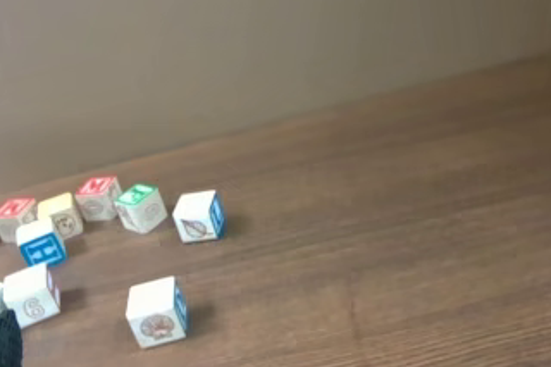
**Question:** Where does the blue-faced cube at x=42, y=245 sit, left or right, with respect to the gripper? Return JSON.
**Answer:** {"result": "left"}

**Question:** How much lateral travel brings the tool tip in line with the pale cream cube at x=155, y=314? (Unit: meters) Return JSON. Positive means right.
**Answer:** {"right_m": -0.085}

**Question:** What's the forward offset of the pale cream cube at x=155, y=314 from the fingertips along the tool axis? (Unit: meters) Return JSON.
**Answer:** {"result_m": 0.199}

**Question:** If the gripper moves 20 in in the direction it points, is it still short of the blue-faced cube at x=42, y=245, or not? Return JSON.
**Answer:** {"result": false}

